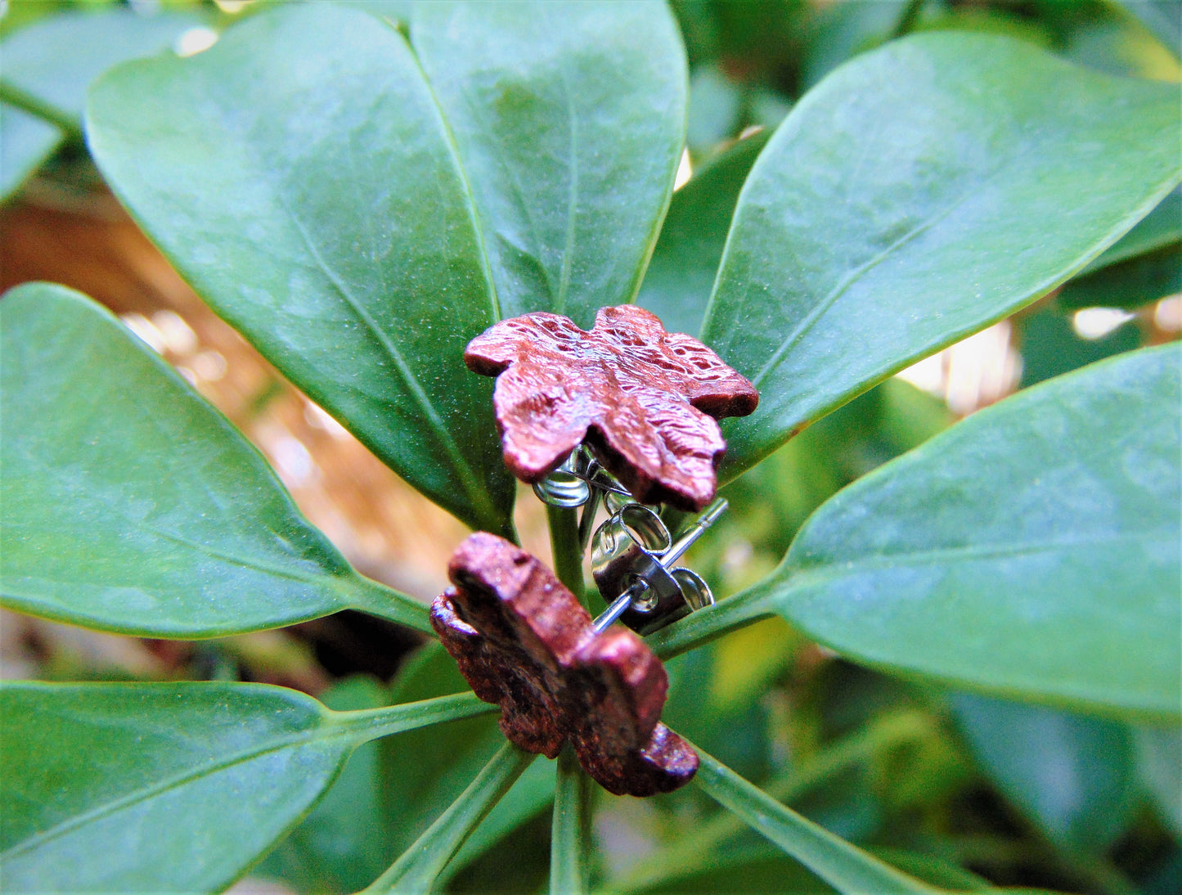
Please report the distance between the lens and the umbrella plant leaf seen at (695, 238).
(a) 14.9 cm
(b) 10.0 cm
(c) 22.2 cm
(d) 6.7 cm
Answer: (d)
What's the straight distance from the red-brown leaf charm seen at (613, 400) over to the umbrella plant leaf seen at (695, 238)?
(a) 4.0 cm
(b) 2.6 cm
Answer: (b)
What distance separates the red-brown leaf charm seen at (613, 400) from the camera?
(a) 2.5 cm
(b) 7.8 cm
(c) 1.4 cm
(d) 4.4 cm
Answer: (d)
